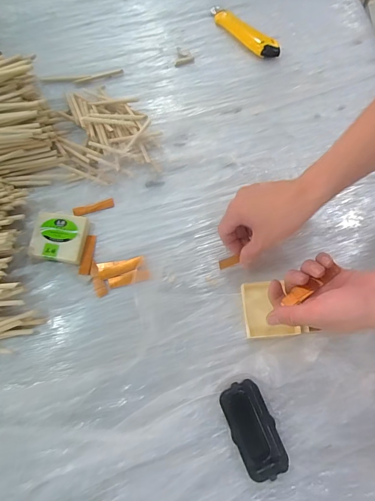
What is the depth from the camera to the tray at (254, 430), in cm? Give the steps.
Edges: (235, 382), (272, 480)
Actual size across the view ≈ 13.2 cm
Size in pixels = sqrt((272 - 235)^2 + (480 - 382)^2) = 105 px
Focal length ≈ 340 px
Depth = focal length * actual size / size in pixels = 340 * 13.2 / 105 = 42.7 cm
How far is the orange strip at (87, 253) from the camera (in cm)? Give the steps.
Edges: (93, 235), (83, 275)
Actual size across the view ≈ 6.1 cm
Size in pixels = sqrt((93 - 83)^2 + (275 - 235)^2) = 41 px
Depth = focal length * actual size / size in pixels = 340 * 6.1 / 41 = 50.6 cm
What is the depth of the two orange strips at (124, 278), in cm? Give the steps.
Edges: (109, 286), (148, 270)
Actual size across the view ≈ 6.1 cm
Size in pixels = sqrt((148 - 109)^2 + (286 - 270)^2) = 42 px
Depth = focal length * actual size / size in pixels = 340 * 6.1 / 42 = 49.4 cm
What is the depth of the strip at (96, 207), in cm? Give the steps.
Edges: (72, 213), (114, 202)
Actual size across the view ≈ 6.6 cm
Size in pixels = sqrt((114 - 72)^2 + (213 - 202)^2) = 43 px
Depth = focal length * actual size / size in pixels = 340 * 6.6 / 43 = 52.2 cm
